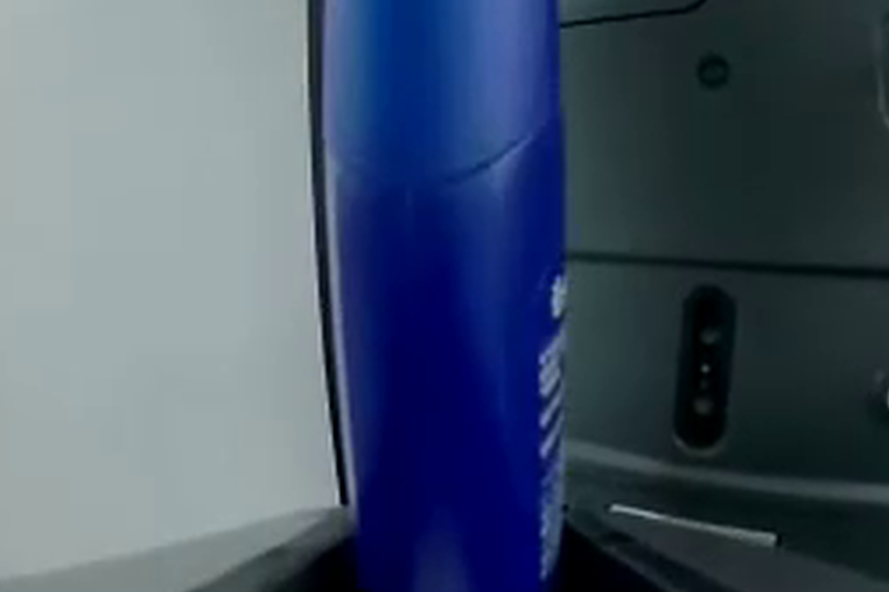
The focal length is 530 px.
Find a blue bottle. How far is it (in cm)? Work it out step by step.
Pixel: (446, 373)
Edge pixels: (341, 372), (558, 367)
Size in the image = sqrt((558 - 341)**2 + (372 - 367)**2) = 217 px
Real size ~ 2.8 cm
Distance from the camera = focal length * real size / size in the image = 530 * 2.8 / 217 = 6.8 cm
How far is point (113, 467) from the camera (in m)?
0.266
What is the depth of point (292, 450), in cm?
35.7
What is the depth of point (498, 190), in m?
0.060
